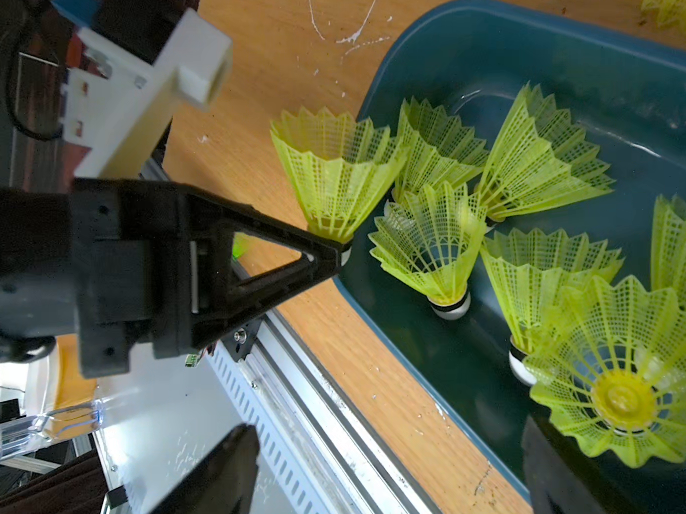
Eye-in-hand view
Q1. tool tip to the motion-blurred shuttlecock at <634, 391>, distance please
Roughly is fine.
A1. about 13 cm

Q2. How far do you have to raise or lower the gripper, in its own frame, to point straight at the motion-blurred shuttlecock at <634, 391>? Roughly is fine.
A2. down by 3 cm

